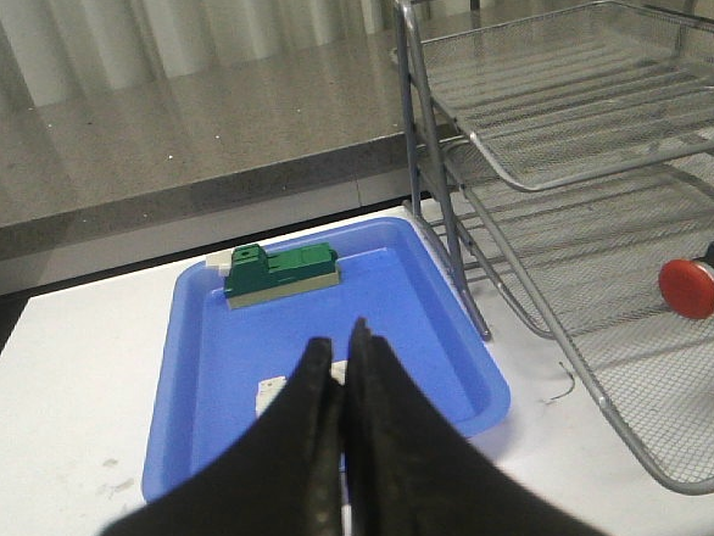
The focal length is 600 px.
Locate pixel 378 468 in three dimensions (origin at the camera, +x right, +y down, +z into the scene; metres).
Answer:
(0.002, 0.024, 0.072)

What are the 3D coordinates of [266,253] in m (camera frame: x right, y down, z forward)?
(-0.094, -0.015, 0.618)

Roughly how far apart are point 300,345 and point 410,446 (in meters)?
0.474

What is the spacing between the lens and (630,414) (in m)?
0.423

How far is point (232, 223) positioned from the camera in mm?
724

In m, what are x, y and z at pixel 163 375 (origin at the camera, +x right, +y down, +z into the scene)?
(-0.159, 0.088, 0.498)

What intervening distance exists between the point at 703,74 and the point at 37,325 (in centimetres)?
69.6

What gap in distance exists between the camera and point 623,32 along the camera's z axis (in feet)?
2.090

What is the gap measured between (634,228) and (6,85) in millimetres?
1144

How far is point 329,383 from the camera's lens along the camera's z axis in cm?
9.3

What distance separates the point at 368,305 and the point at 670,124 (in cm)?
29.3

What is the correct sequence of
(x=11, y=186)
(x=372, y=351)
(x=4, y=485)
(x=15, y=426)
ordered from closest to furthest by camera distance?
(x=372, y=351) < (x=4, y=485) < (x=15, y=426) < (x=11, y=186)

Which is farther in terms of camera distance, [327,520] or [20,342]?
[20,342]

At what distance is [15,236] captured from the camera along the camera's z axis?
67.9 cm

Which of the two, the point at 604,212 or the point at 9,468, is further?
the point at 604,212

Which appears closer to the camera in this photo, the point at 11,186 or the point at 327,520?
the point at 327,520

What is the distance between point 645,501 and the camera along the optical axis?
36.9cm

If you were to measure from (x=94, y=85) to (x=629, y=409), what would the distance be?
3.680 ft

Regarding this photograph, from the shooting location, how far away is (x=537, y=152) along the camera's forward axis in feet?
1.493

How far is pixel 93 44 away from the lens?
3.717 feet

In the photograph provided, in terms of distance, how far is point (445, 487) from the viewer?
0.065 metres

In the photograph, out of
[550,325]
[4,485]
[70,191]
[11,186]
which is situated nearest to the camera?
[550,325]

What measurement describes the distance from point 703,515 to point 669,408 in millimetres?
84
